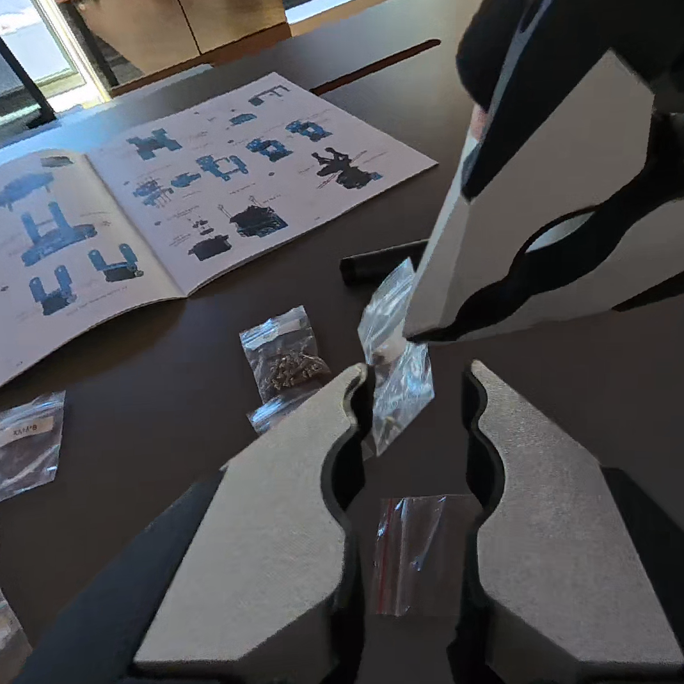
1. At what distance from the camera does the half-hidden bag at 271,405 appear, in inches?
10.8 inches
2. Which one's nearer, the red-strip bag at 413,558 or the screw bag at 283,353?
the red-strip bag
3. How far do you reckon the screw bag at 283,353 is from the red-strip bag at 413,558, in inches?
5.6 inches
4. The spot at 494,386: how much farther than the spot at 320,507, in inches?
1.2 inches
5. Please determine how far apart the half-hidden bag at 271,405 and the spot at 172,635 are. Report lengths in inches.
8.2 inches
